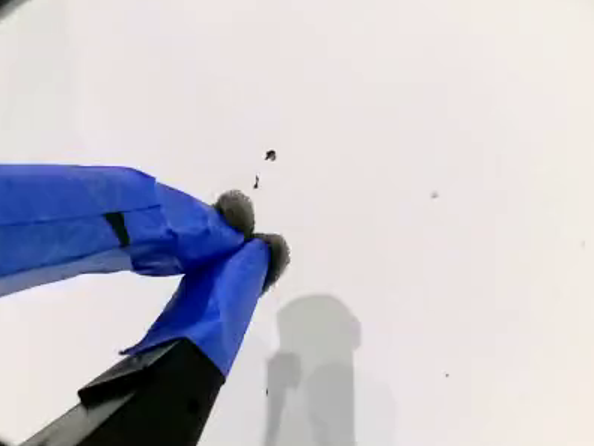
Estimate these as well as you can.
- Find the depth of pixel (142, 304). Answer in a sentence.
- The range from the camera to pixel (142, 304) is 7.5 inches.
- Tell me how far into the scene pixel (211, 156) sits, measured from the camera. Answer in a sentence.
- Pixel (211, 156) lies at roughly 7.8 inches from the camera.
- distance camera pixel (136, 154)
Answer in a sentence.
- Relative to the camera, pixel (136, 154) sits at a depth of 8.4 inches.
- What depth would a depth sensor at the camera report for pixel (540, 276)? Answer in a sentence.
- The range from the camera to pixel (540, 276) is 5.5 inches.
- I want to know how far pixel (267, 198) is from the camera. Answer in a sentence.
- The camera sees pixel (267, 198) at a depth of 7.2 inches.
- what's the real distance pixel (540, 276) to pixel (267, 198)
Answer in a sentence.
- Between pixel (540, 276) and pixel (267, 198), the distance is 2.9 inches.
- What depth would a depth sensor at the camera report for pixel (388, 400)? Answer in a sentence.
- Pixel (388, 400) is at a depth of 5.9 inches.
